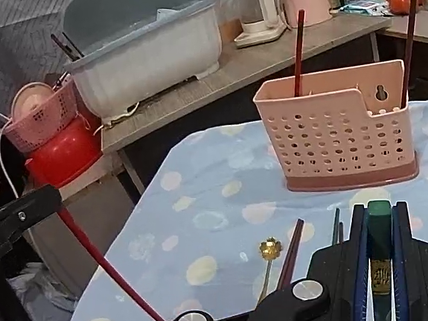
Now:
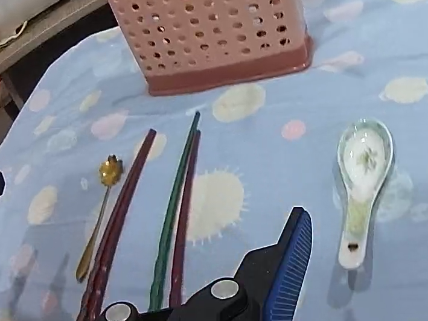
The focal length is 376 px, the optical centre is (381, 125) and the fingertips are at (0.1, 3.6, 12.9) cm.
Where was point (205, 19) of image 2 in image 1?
[345, 141]
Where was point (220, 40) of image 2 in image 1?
[354, 156]
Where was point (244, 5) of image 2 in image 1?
[374, 133]
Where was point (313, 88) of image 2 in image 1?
[424, 193]
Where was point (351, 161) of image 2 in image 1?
out of view
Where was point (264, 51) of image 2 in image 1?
[386, 165]
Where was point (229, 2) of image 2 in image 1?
[364, 131]
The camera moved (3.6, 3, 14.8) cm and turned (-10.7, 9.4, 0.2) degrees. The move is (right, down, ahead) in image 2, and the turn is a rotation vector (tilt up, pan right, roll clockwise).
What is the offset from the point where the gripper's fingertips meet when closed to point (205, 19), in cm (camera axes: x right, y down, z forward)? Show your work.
In image 1: (345, 141)
Lens distortion: too large to triangulate
Depth ≈ 29.8 cm
Right of the camera ≈ -15.7 cm
Down from the camera ≈ -9.5 cm
Offset = (right, down, depth) - fingertips = (-15.7, -9.5, 29.8) - (0.1, 3.6, 12.9) = (-15.8, -13.1, 16.9) cm
If I closed now, would that point be between the fingertips? no
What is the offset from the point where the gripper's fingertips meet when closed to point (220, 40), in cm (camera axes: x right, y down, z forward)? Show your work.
In image 1: (354, 156)
Lens distortion: too large to triangulate
Depth ≈ 32.0 cm
Right of the camera ≈ -15.0 cm
Down from the camera ≈ -7.9 cm
Offset = (right, down, depth) - fingertips = (-15.0, -7.9, 32.0) - (0.1, 3.6, 12.9) = (-15.1, -11.5, 19.1) cm
If I closed now, would that point be between the fingertips? no
